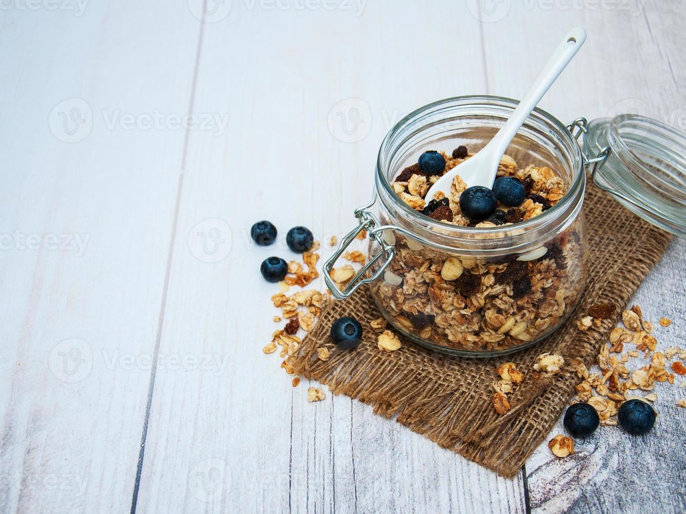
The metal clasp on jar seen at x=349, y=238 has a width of 24 millimeters.
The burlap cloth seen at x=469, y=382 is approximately 114 millimeters in width.
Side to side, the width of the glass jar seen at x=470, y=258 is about 111 millimeters.
